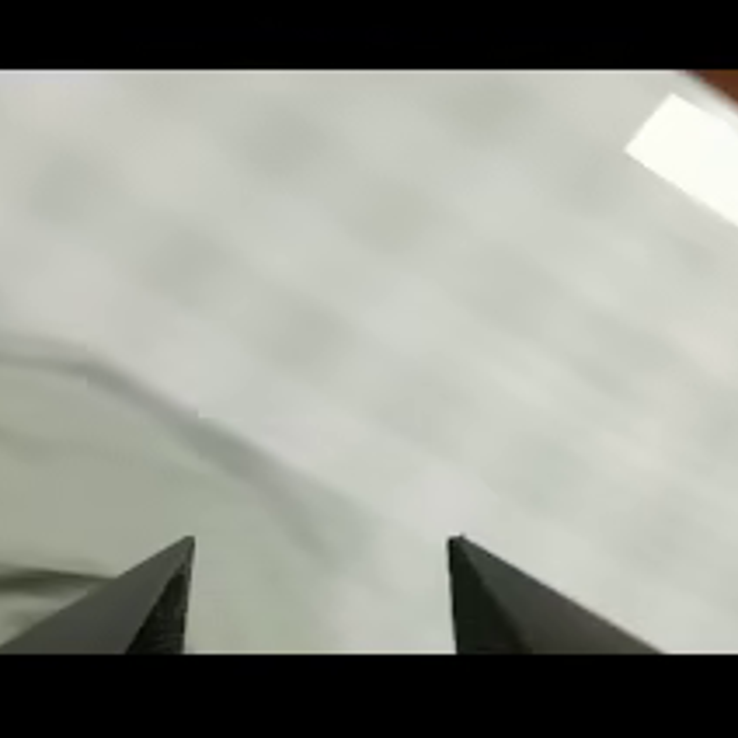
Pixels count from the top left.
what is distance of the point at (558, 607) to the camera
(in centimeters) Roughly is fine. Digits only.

15

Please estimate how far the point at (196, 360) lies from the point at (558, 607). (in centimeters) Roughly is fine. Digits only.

28

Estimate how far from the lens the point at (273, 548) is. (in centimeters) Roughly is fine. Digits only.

40

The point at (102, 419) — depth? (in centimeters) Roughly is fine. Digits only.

39

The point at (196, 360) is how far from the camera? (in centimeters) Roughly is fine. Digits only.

40

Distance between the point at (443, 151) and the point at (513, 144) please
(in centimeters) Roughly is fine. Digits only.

4

